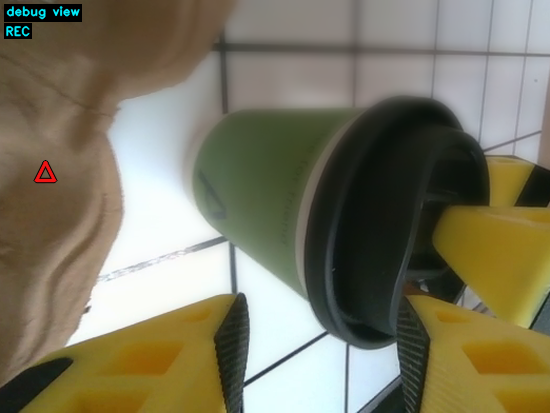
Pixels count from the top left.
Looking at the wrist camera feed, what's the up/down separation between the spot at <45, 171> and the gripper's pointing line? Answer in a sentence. In the wrist view, the vertical jog that puts the tool tip in line with the spot at <45, 171> is 0.6 cm up.
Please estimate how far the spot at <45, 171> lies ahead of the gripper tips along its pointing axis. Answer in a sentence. Measured along the approach axis, the fingertips are short of the spot at <45, 171> by 5.8 cm.
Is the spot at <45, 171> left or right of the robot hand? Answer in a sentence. To line up with the spot at <45, 171>, the gripper must shift left.
